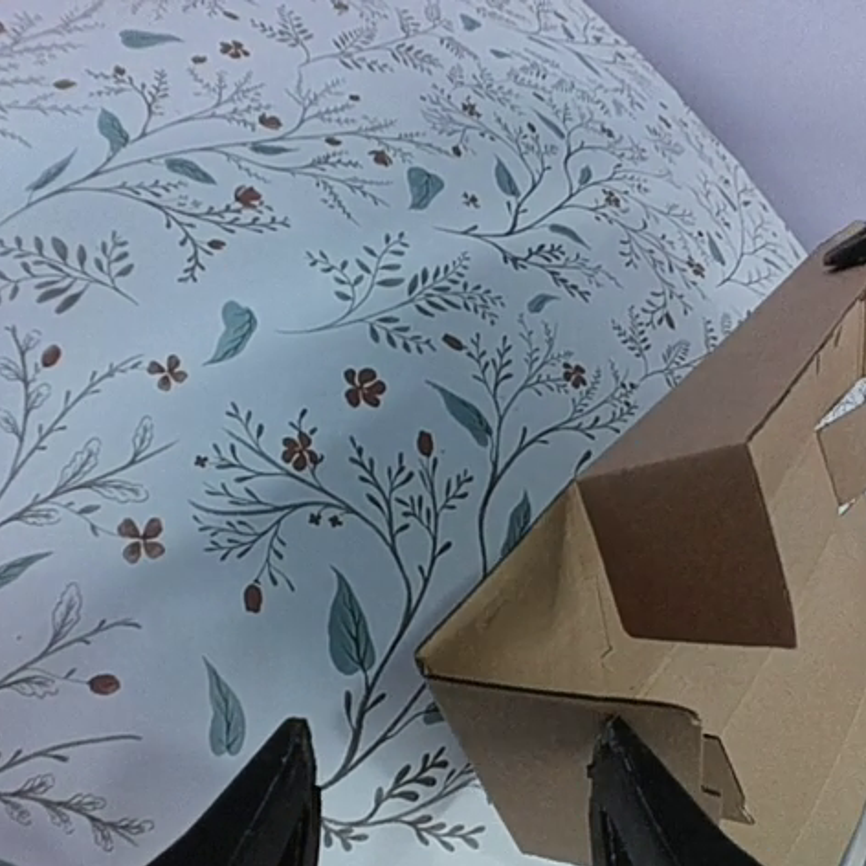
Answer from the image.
Q1. how far forward must the claw go to be level with the box seen at x=771, y=710
A) 17.1 cm
B) 8.0 cm
A1. B)

Q2. Left of the end effector or right of it, where's the box seen at x=771, y=710?
A) left
B) right
A2. B)

